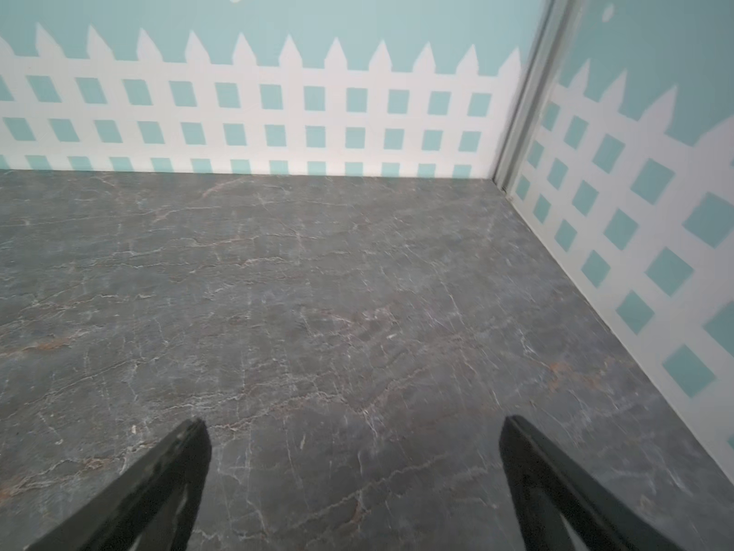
Note to self: check how much farther the surface at 403,142 is from the camera than the surface at 661,254. [centimetres] Answer in JSON. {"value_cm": 19.0}
Could you estimate how far the surface at 577,452 is from the camera? [centimetres] Answer in JSON. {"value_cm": 20.5}
Depth to the surface at 73,25, please. [centimetres] Answer in JSON. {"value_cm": 34.9}
